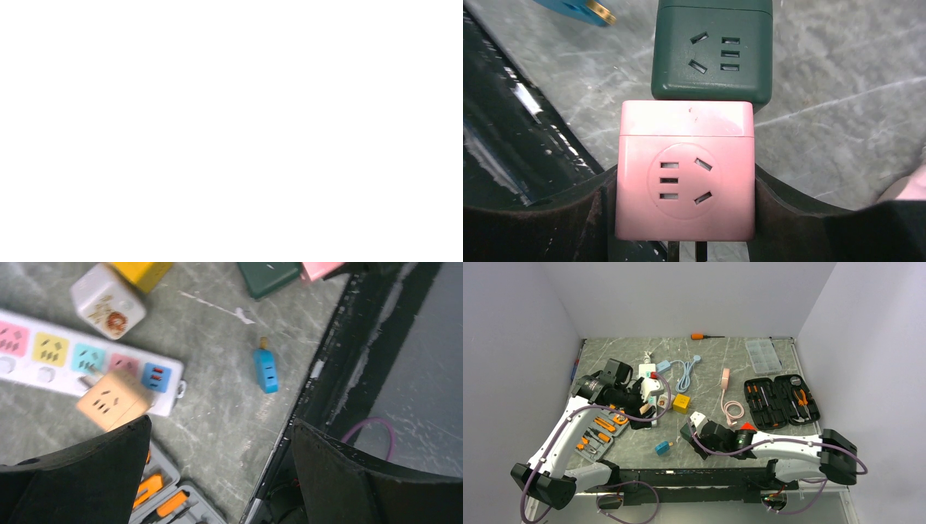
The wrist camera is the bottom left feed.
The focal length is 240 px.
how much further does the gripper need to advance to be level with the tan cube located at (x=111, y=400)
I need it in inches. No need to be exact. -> 3 inches
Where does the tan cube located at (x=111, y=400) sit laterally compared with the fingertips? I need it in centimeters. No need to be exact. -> left 12 centimeters
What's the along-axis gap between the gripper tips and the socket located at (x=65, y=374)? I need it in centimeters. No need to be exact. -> 12 centimeters
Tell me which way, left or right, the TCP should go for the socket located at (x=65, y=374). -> left
